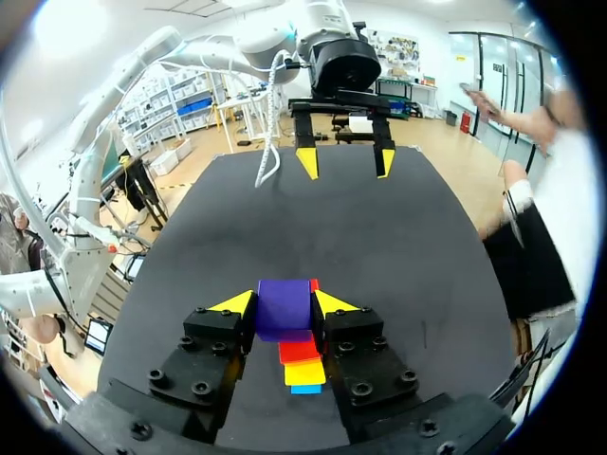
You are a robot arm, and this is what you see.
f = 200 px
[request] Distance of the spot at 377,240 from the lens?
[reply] 30.5 centimeters
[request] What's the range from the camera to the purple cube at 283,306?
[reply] 9.6 centimeters
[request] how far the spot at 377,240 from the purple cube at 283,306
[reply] 25.5 centimeters
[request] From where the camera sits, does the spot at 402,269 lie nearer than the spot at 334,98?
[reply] no
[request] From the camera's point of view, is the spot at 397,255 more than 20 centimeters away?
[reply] yes
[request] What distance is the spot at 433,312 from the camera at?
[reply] 19.8 centimeters
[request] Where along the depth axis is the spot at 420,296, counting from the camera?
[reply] 22.1 centimeters
